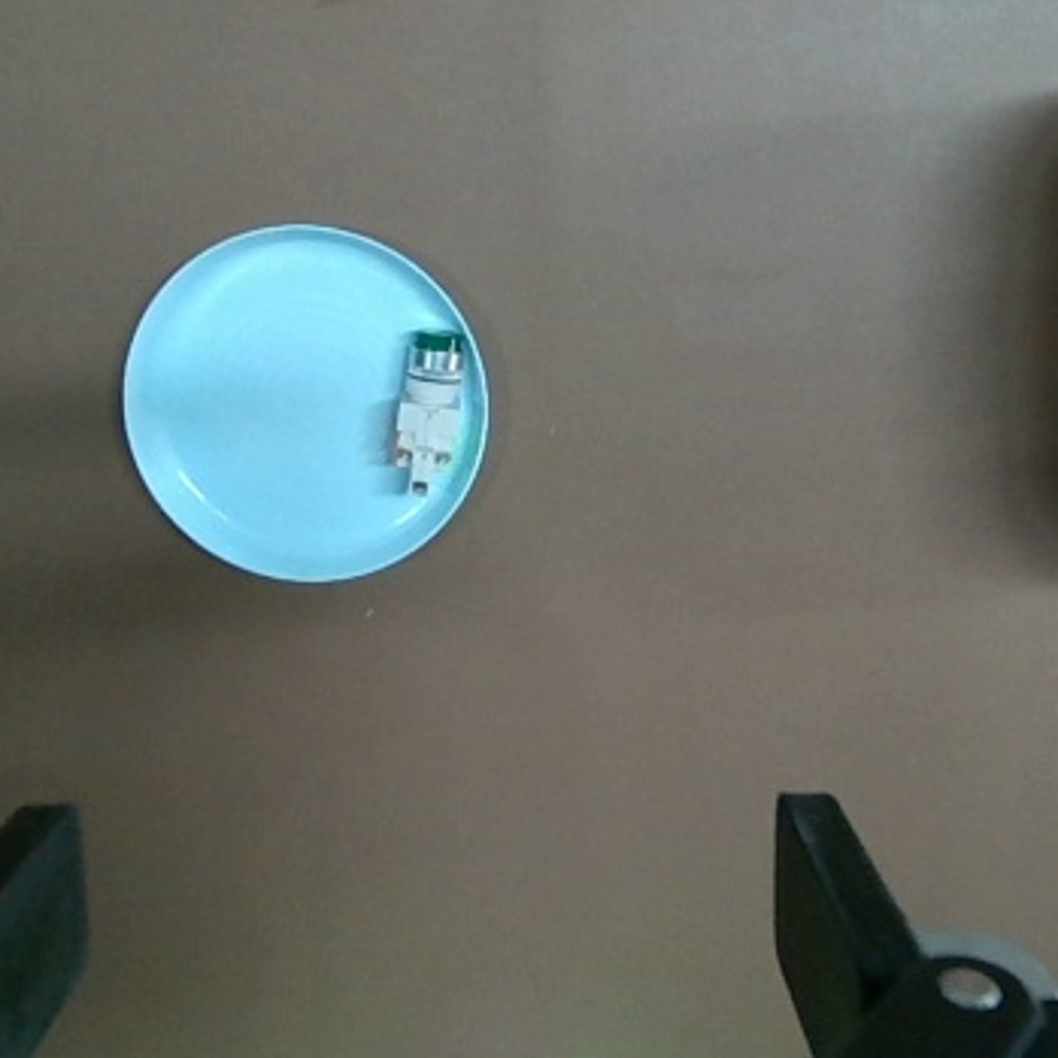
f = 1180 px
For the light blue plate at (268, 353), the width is 7.2 inches.
